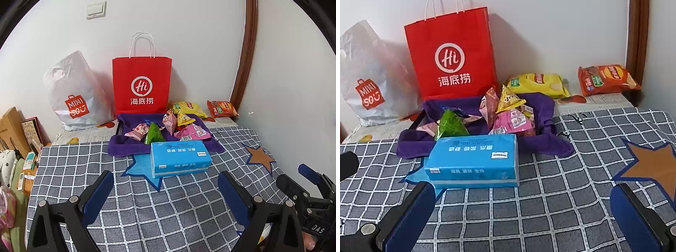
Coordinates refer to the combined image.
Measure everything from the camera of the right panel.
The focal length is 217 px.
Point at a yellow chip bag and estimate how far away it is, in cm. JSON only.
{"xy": [540, 84], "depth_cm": 61.7}
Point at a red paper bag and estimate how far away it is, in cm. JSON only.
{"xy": [452, 56], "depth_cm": 53.8}
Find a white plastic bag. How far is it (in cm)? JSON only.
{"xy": [371, 73], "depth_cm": 48.2}
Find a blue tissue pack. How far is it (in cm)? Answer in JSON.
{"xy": [475, 162], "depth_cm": 33.4}
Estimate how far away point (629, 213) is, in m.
0.086
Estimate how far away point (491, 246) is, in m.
0.257
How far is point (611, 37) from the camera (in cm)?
64.5
